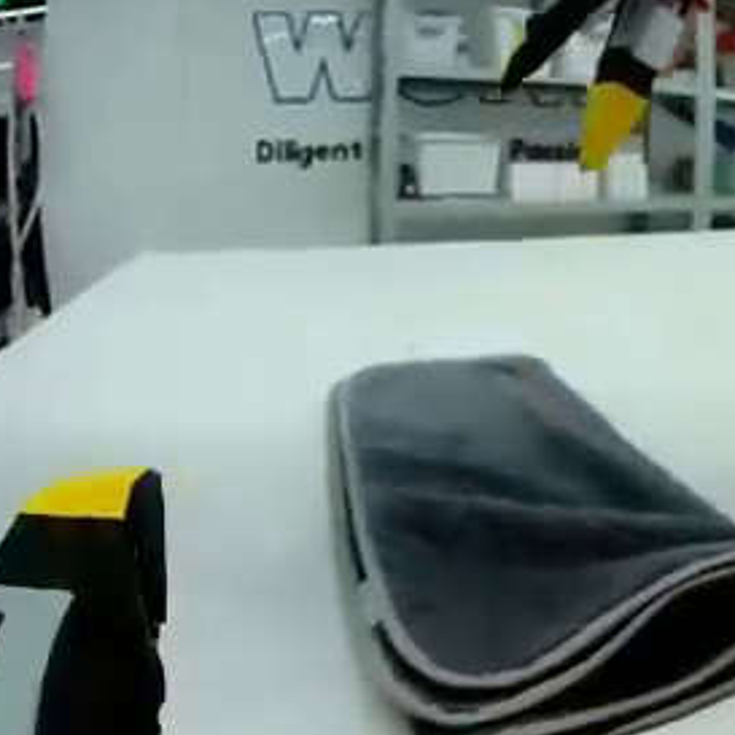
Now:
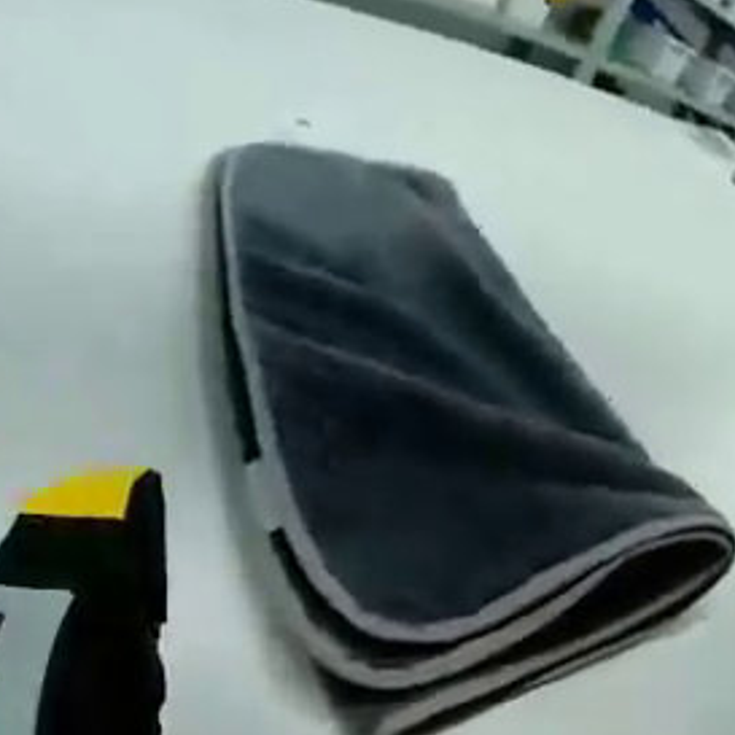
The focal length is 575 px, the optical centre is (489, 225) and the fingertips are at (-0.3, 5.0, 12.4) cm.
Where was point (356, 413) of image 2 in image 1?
[447, 535]
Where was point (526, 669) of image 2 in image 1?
[599, 714]
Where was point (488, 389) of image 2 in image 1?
[566, 497]
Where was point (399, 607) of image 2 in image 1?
[471, 663]
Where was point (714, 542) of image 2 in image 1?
out of view
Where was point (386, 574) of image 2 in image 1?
[461, 640]
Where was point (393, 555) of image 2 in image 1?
[469, 625]
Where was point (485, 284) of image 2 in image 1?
[567, 423]
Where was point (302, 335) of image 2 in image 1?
[403, 489]
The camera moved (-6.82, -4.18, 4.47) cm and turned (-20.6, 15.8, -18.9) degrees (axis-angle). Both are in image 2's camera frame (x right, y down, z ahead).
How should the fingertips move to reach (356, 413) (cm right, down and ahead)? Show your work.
In image 1: (447, 535)
Lens distortion: too large to triangulate
Depth ≈ 20.1 cm
Right of the camera ≈ -4.9 cm
Down from the camera ≈ 6.9 cm
Offset = (right, down, depth) - fingertips = (-4.9, 6.9, 20.1) - (-0.3, 5.0, 12.4) = (-4.6, 1.9, 7.7) cm
Between the fingers? no
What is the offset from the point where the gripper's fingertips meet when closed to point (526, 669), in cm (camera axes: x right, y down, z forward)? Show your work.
In image 1: (599, 714)
Lens distortion: too large to triangulate
Depth ≈ 15.1 cm
Right of the camera ≈ 1.3 cm
Down from the camera ≈ 15.0 cm
Offset = (right, down, depth) - fingertips = (1.3, 15.0, 15.1) - (-0.3, 5.0, 12.4) = (1.6, 10.0, 2.7) cm
Between the fingers? no
